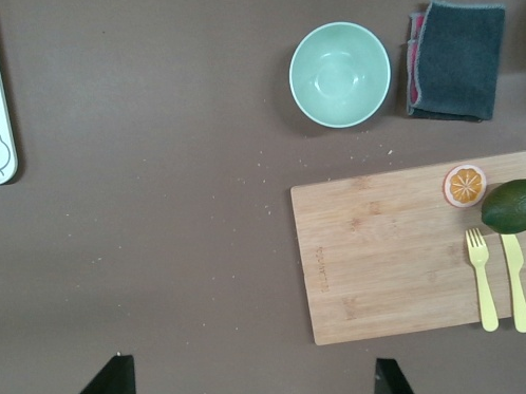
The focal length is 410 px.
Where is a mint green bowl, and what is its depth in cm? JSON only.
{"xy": [340, 69], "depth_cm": 51.6}
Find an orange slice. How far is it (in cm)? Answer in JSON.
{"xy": [465, 185], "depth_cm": 54.4}
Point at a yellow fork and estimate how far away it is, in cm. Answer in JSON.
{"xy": [478, 254], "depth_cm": 55.7}
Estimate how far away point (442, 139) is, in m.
0.549
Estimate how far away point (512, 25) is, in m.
0.517
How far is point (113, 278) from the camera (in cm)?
59.6
